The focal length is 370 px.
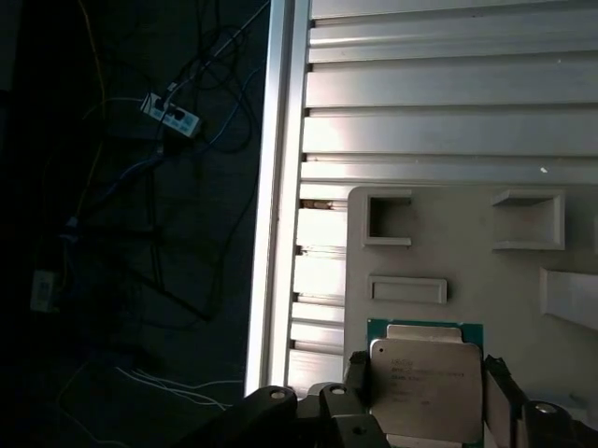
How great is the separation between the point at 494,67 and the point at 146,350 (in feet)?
4.03

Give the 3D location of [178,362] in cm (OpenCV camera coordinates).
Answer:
(-36.8, 40.8, 114.4)

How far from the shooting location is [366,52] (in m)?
0.28

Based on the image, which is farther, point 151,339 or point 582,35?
point 151,339

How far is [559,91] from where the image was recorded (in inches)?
9.50

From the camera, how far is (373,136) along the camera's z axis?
0.909ft

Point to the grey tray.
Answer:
(448, 244)

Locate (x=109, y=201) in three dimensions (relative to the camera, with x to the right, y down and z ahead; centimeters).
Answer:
(-64.9, -10.4, 127.3)

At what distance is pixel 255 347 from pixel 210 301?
0.87 metres

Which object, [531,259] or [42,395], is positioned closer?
[531,259]

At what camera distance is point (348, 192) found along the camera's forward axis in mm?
282

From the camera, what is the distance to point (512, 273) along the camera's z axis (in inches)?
9.16

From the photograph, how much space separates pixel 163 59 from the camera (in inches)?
48.08

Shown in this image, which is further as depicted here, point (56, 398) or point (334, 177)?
point (56, 398)

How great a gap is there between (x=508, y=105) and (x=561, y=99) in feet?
0.10

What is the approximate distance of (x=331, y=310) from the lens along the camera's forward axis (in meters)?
0.28

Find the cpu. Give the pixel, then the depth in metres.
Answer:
(426,373), 0.136 metres

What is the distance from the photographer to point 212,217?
113.4cm

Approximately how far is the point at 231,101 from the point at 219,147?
147 mm
